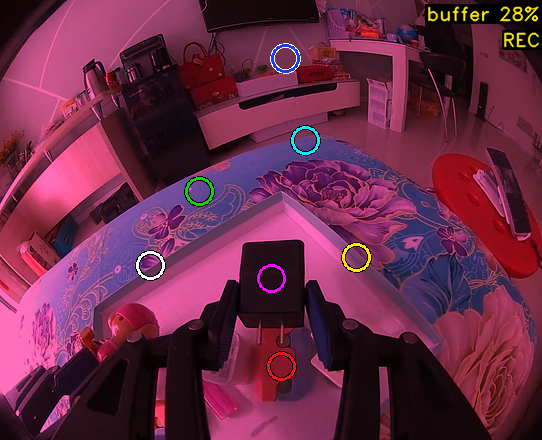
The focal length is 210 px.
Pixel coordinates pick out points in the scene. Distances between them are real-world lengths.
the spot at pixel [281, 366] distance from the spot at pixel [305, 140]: 15 inches
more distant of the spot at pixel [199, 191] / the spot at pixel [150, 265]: the spot at pixel [199, 191]
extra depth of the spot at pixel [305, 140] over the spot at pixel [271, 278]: 11 inches
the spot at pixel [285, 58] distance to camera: 49 inches
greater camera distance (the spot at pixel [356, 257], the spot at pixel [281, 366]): the spot at pixel [356, 257]
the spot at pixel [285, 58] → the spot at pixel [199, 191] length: 65 inches
